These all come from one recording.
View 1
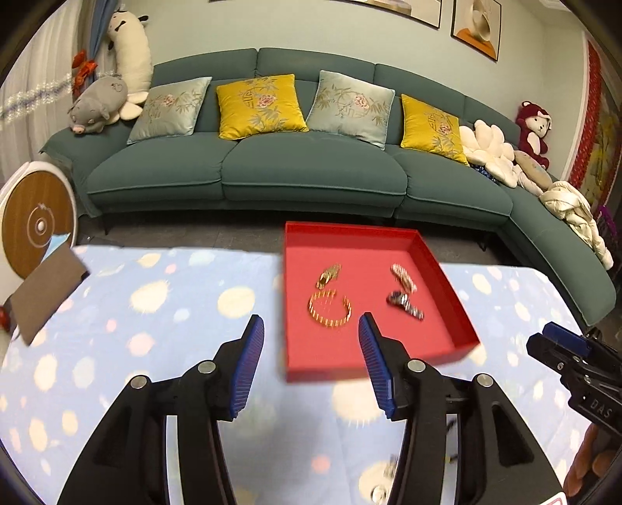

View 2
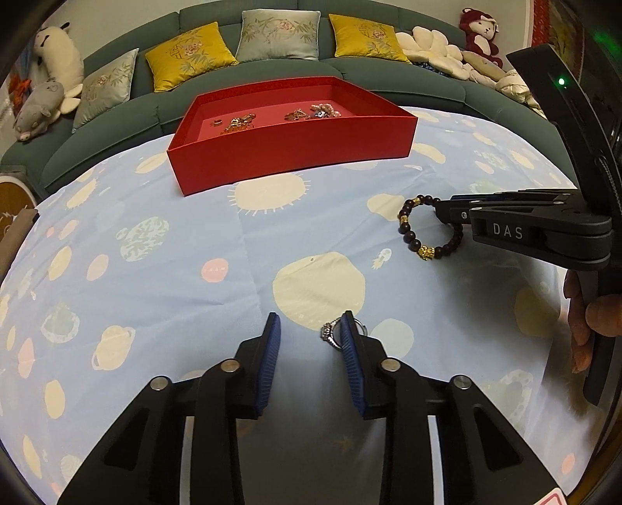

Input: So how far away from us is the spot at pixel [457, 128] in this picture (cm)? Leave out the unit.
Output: 32.3
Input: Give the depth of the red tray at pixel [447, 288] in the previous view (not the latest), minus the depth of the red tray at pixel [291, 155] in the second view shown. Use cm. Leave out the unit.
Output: 11.8
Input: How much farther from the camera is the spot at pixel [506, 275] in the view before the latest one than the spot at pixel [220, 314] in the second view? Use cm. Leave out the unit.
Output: 29.6
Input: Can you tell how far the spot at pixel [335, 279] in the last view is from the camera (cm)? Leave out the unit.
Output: 14.3
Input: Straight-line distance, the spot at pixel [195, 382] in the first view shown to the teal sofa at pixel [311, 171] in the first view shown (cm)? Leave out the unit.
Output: 81.6
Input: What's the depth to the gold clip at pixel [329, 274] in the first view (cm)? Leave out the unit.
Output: 36.0
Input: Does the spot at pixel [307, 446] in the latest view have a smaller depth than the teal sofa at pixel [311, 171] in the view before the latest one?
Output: yes
